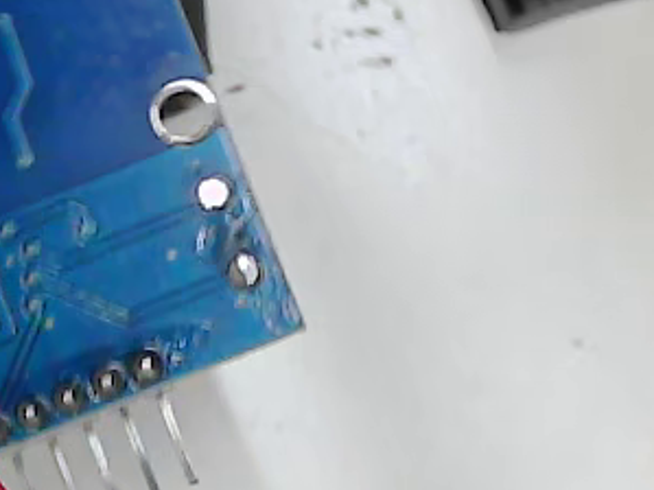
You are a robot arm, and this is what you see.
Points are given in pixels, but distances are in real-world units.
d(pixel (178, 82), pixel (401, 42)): 10.2 centimetres.
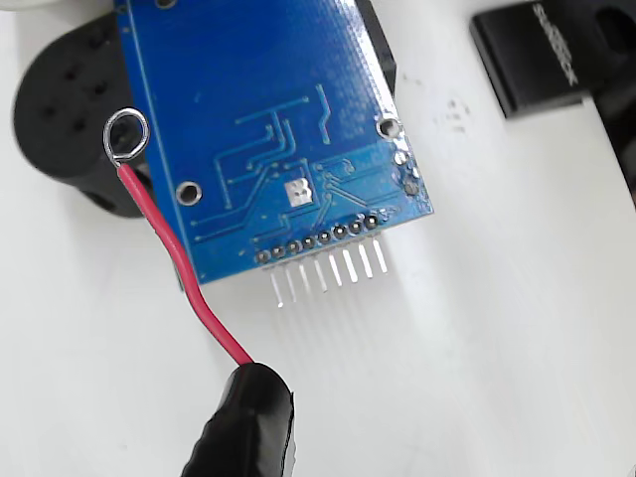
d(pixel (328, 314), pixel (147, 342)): 8.5 centimetres.
